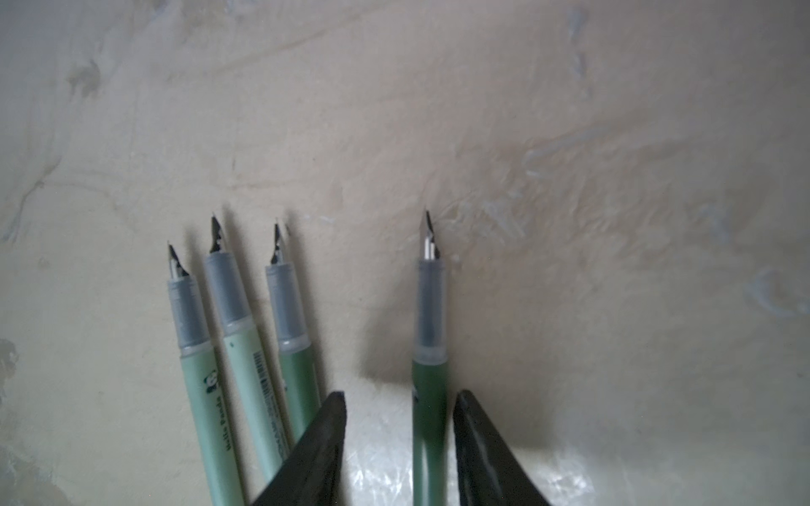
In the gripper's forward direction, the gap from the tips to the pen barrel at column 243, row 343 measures 2.2 cm.
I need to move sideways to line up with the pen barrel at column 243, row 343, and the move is 5.9 cm left.
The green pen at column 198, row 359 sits 11.7 cm from the camera.
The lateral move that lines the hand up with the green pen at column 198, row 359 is 8.2 cm left.
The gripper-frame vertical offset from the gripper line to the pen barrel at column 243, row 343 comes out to 0.8 cm up.
